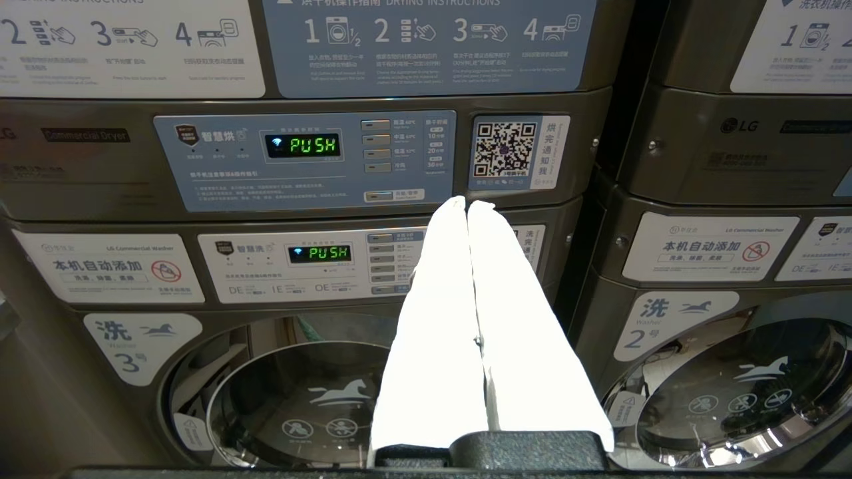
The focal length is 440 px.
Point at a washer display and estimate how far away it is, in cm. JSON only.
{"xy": [319, 253], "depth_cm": 50.6}
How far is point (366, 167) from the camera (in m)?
0.444
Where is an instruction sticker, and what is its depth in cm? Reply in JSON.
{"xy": [429, 46], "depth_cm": 38.2}
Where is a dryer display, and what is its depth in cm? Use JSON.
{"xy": [302, 144], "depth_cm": 42.6}
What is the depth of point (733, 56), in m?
0.415
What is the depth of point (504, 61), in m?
0.399
